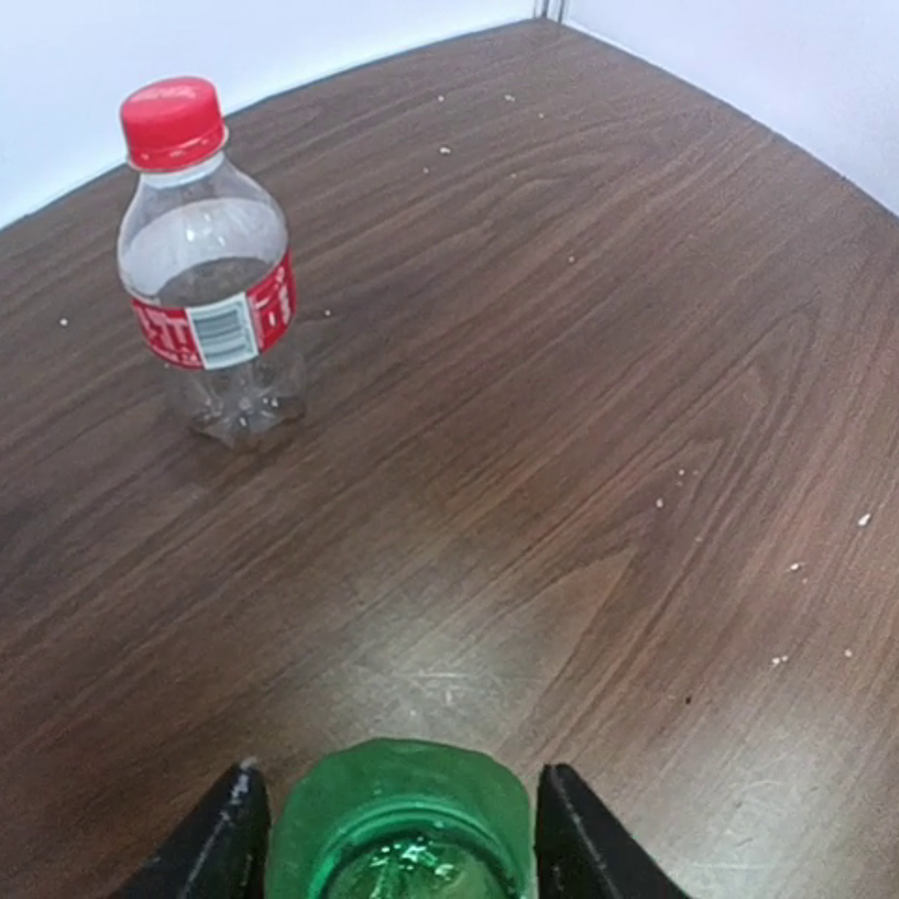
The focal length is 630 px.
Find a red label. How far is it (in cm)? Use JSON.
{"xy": [231, 332], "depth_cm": 20.7}
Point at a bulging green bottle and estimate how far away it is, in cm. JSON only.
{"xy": [397, 819], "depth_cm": 7.9}
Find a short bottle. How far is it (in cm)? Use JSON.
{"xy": [201, 251], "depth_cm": 18.6}
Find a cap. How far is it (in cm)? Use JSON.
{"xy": [173, 120], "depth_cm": 15.2}
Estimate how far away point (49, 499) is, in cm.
26.5
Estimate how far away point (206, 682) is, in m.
0.23
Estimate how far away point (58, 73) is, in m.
0.34
